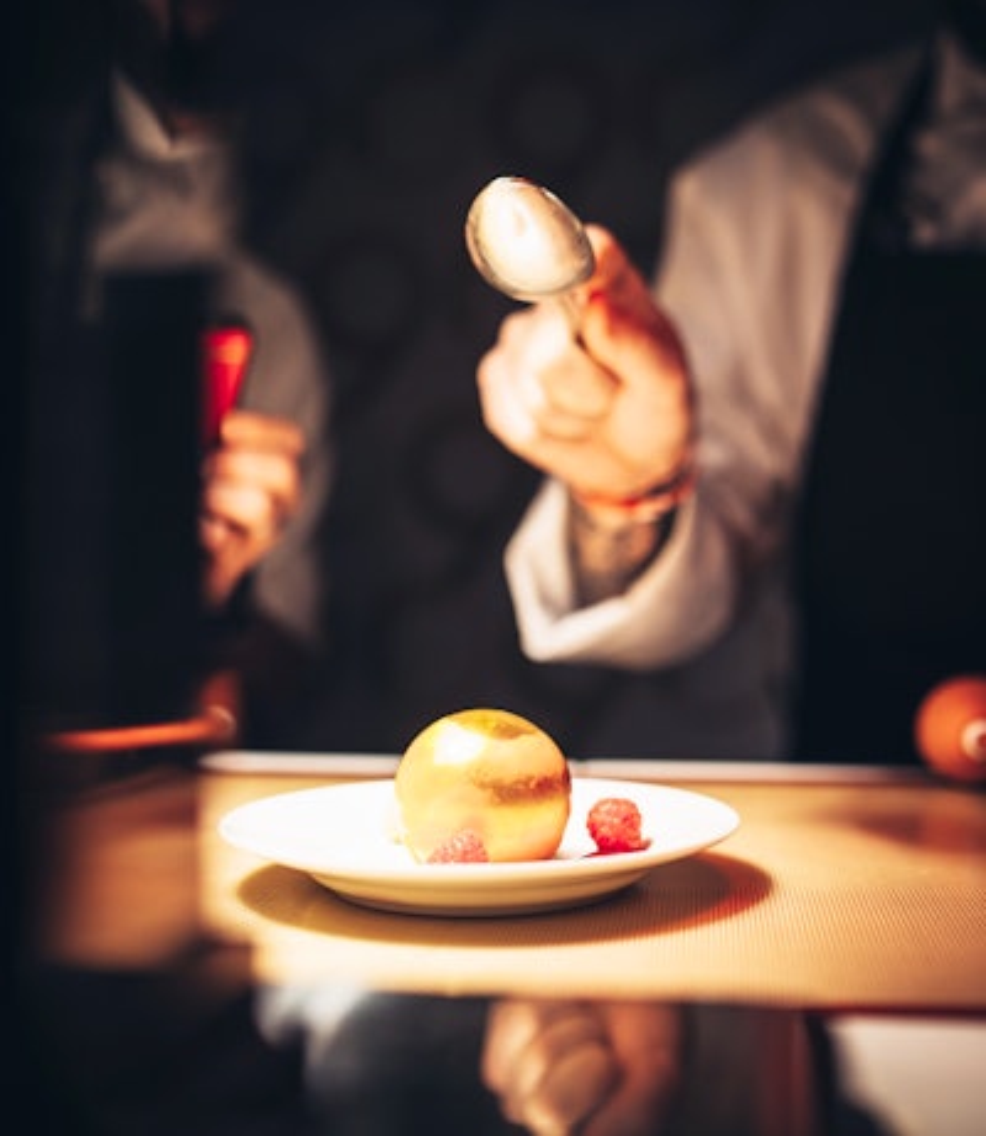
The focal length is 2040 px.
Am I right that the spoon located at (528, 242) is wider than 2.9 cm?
Yep.
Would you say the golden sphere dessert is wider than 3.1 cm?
Yep.
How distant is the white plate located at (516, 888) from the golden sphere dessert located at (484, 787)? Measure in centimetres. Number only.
4.3
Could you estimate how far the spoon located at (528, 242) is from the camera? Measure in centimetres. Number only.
84.9
